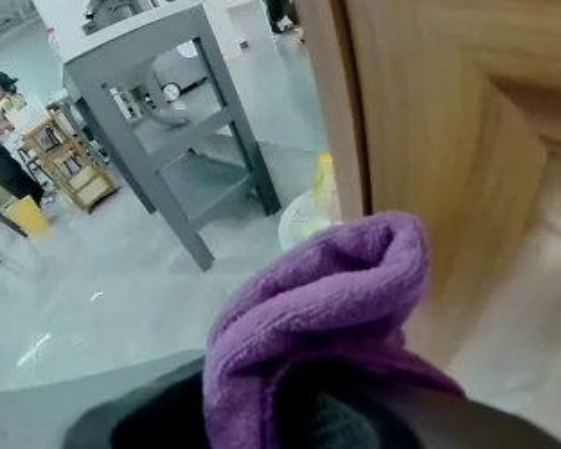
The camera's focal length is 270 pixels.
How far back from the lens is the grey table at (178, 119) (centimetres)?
89.5
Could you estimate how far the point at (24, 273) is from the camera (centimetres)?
135.4
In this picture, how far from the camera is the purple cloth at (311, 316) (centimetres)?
7.3
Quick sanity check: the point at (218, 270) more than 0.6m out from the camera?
Yep.
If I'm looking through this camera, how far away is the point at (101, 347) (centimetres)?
81.9
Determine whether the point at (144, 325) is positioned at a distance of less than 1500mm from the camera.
Yep.
